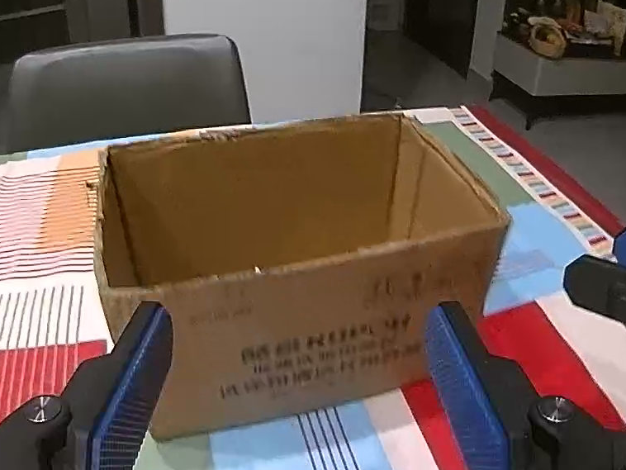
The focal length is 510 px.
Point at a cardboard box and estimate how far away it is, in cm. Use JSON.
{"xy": [302, 306], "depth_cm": 26.0}
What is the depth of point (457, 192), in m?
0.33
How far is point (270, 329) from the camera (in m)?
0.26
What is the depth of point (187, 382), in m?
0.27
